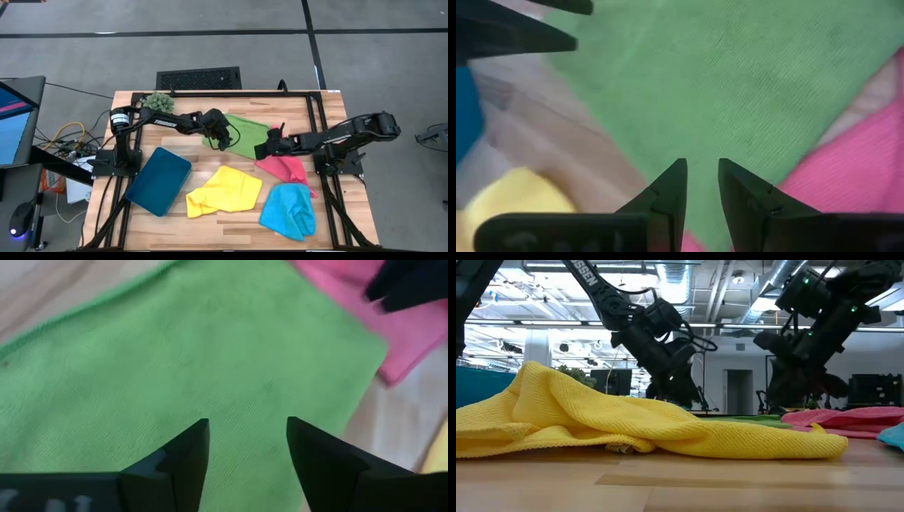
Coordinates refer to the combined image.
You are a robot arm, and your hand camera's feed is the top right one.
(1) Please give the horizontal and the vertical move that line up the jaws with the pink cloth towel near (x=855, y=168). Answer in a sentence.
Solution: Lining up the fingers on the pink cloth towel near (x=855, y=168) means moving them 8.2 cm to the right and 0.7 cm down.
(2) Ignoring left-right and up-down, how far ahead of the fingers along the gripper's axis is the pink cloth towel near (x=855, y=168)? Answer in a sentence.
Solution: In the pointing direction, the distance still to close between the jaws and the pink cloth towel near (x=855, y=168) is 0.9 cm.
